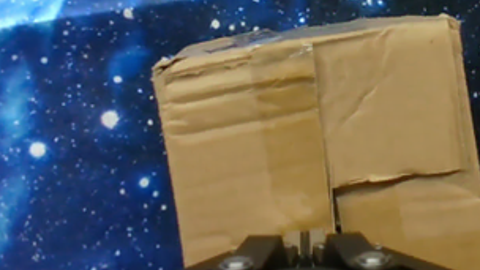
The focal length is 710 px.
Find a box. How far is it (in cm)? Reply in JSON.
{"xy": [318, 127], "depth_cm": 24.8}
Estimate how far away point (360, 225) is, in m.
0.258
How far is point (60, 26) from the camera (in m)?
0.370
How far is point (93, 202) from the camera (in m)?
0.378
